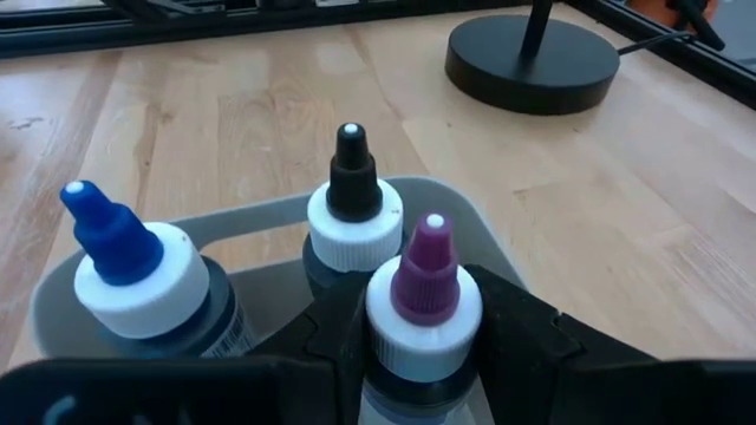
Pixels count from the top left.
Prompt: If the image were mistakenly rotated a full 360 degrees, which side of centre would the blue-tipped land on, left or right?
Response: left

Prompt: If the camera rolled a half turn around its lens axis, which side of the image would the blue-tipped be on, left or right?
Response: right

